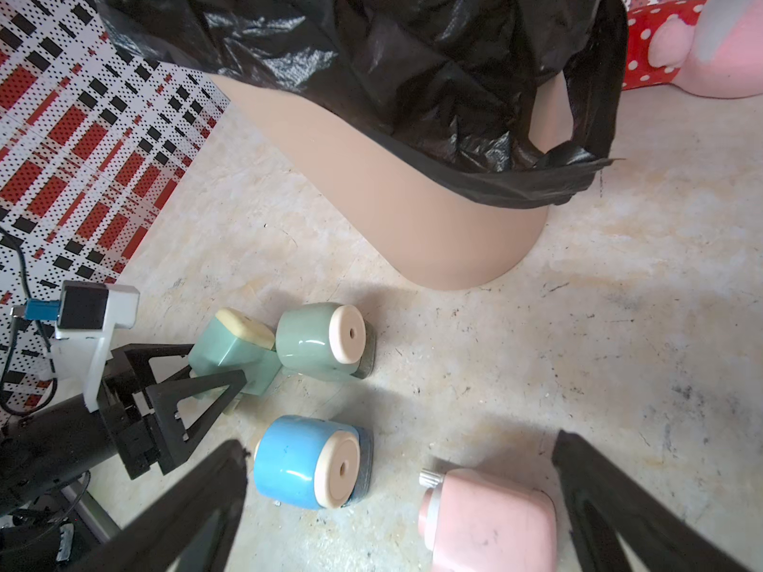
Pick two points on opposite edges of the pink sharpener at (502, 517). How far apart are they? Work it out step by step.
Actual size ~ 8.0 cm
Edges: (418, 517), (555, 517)
Size in pixels = 555 - 418 = 137 px
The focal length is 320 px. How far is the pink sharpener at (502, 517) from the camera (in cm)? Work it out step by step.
Distance = focal length * actual size / size in pixels = 320 * 8.0 / 137 = 18.7 cm
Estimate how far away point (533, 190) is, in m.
0.156
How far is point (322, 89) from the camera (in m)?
0.127
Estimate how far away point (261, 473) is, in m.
0.243
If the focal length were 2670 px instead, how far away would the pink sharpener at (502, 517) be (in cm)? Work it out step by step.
Distance = focal length * actual size / size in pixels = 2670 * 8.0 / 137 = 155.9 cm
